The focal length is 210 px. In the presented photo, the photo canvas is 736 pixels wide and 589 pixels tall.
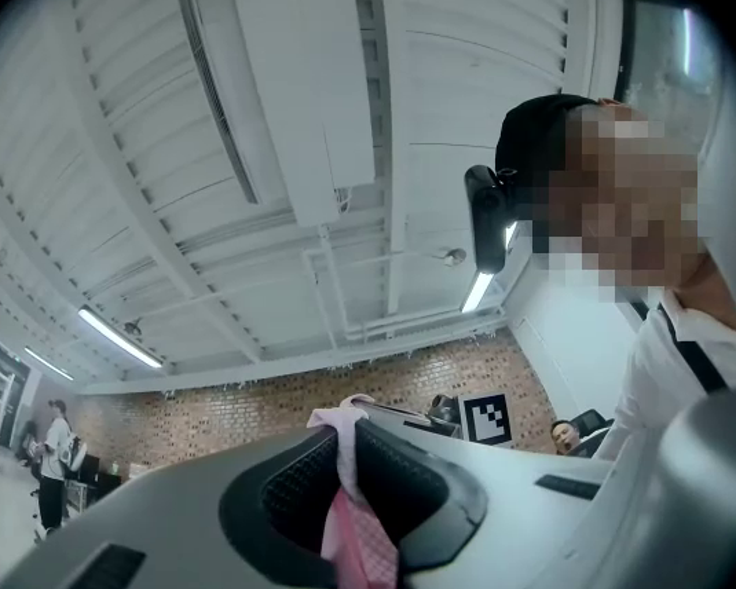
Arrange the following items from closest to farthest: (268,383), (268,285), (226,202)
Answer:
(226,202)
(268,285)
(268,383)

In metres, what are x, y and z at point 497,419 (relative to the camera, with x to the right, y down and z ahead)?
(0.140, 0.128, 0.179)

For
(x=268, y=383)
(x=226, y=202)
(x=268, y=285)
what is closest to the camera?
(x=226, y=202)

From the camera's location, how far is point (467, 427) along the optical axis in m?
0.180

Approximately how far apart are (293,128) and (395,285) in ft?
4.675

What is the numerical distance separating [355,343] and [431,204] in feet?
5.748

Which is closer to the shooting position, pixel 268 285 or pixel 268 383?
pixel 268 285

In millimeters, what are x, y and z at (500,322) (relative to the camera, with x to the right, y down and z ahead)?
(1776, 346, 2538)

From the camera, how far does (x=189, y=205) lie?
1.138m

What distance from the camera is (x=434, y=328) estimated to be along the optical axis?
258.9 centimetres

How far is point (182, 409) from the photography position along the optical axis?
1.880m

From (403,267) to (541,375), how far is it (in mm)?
2108

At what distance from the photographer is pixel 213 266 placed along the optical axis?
5.034 ft

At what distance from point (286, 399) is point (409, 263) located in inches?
77.30

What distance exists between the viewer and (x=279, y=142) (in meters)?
0.817

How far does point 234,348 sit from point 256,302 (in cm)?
101.9

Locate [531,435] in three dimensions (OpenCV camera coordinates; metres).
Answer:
(1.805, 1.459, 1.627)

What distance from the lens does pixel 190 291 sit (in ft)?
4.600

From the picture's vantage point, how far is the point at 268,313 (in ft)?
6.879

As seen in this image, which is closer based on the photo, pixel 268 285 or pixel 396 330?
pixel 268 285

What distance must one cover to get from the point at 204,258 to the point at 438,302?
2485 mm

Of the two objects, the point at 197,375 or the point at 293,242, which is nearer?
the point at 293,242

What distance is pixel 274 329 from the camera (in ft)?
7.571
